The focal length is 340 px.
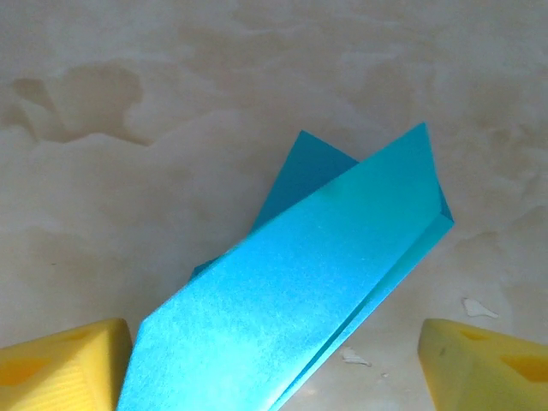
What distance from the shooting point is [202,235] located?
0.382ft

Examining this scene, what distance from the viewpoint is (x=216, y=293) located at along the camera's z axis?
76mm

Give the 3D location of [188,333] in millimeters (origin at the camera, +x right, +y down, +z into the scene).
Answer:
(-20, 28, 77)

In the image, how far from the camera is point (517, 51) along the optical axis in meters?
0.132

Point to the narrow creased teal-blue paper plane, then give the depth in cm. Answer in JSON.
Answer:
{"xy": [291, 291], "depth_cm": 7.6}

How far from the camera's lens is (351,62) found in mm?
123

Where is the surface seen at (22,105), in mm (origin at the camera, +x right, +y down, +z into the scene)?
(-82, -34, 108)

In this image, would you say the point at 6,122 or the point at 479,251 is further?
the point at 479,251

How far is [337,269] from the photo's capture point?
7.8 centimetres

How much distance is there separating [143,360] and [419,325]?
0.326 feet

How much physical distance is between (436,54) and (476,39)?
0.060 feet

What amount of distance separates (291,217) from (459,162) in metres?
0.088

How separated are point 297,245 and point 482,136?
0.100 metres

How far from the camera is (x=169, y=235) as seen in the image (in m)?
0.115

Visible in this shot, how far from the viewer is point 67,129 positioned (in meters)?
0.110

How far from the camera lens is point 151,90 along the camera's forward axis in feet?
0.373
